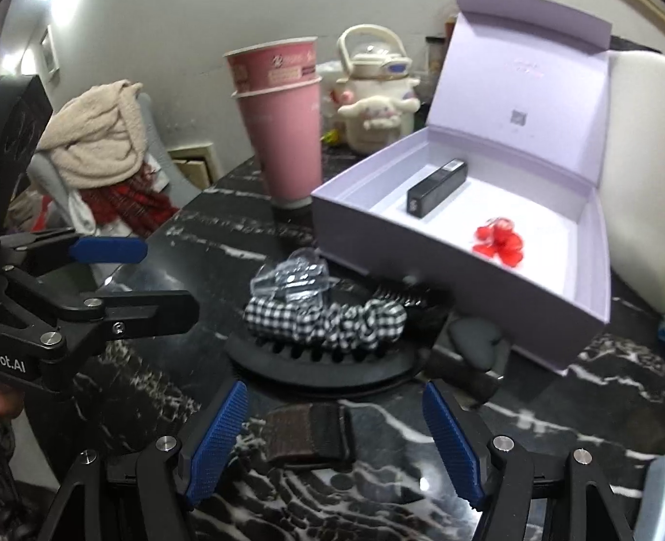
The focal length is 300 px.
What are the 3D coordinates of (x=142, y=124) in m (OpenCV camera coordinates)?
(-0.576, -0.464, 0.700)

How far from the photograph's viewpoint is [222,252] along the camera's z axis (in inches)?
10.92

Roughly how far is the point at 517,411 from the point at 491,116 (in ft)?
1.047

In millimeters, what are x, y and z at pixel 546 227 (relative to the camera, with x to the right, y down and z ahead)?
(232, -53, 261)

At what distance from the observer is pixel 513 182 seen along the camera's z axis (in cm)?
30.0

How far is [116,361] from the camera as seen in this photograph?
0.193 metres

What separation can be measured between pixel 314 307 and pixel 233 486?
0.115 metres

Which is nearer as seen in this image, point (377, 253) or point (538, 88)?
point (377, 253)

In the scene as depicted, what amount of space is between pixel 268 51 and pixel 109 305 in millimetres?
222

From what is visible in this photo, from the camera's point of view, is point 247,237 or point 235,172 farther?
point 235,172

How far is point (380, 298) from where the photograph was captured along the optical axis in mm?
184

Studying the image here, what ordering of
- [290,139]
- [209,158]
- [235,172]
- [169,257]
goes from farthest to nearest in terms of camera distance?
[209,158] → [235,172] → [169,257] → [290,139]

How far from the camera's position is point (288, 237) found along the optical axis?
282mm

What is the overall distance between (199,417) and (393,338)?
110mm

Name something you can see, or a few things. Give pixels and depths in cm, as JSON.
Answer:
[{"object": "cream teapot", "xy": [374, 98], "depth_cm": 32.3}, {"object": "dark brown strap", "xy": [309, 436], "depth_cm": 11.2}]

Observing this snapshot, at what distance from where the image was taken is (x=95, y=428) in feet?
0.489

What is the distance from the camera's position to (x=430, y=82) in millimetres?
443

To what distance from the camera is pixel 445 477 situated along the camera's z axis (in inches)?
4.76
